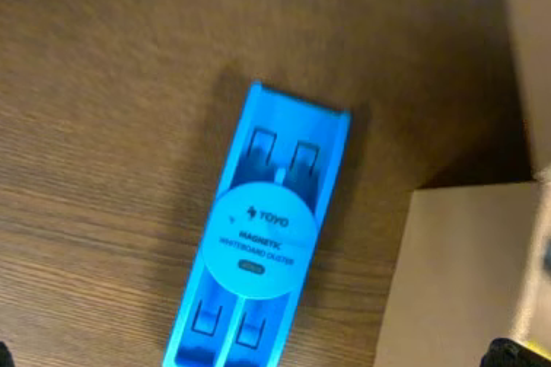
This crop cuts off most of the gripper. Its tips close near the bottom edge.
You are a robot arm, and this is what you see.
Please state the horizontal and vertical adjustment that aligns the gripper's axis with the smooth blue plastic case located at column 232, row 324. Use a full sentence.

The in-plane displacement from the gripper axis to the smooth blue plastic case located at column 232, row 324 amounts to 0.3 in left and 3.4 in down.

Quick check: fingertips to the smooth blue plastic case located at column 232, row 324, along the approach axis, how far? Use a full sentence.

The forward offset of the smooth blue plastic case located at column 232, row 324 from the gripper's fingertips along the approach axis is 4.4 in.

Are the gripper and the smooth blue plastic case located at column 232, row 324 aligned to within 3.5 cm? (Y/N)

N

